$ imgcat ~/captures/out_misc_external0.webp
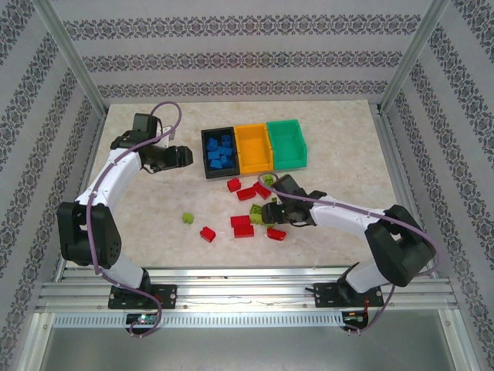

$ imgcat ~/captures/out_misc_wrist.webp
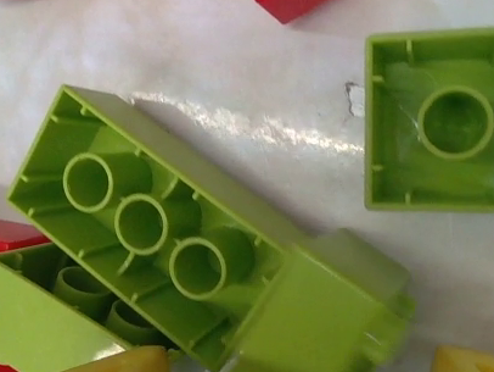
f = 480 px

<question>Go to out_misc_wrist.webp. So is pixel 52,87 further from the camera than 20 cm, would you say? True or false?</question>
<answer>False</answer>
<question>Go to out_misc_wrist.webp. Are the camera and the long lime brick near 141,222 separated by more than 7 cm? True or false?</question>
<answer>True</answer>
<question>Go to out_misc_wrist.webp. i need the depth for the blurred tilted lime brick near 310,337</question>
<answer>8 cm</answer>
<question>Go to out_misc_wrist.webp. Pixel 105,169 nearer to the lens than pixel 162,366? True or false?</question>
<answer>False</answer>
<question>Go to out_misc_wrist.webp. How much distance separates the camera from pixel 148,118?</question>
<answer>12 cm</answer>
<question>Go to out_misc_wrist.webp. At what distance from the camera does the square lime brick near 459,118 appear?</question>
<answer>9 cm</answer>
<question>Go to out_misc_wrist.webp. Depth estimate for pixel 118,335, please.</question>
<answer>11 cm</answer>
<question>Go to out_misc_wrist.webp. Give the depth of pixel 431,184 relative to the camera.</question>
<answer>10 cm</answer>
